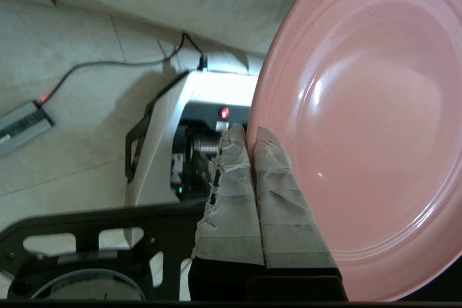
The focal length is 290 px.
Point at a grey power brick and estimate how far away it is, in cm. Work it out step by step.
Position in the image: (24, 122)
Opposite edges: (4, 116), (21, 146)
Size in pixels = sqrt((21 - 4)**2 + (146 - 116)**2) = 34 px
Physical size ~ 10.2 cm
Distance = focal length * physical size / size in pixels = 290 * 10.2 / 34 = 87.0 cm
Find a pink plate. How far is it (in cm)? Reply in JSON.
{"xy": [380, 102], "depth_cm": 17.2}
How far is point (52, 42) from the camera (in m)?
0.899
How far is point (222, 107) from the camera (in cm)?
88.9
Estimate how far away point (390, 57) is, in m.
0.165
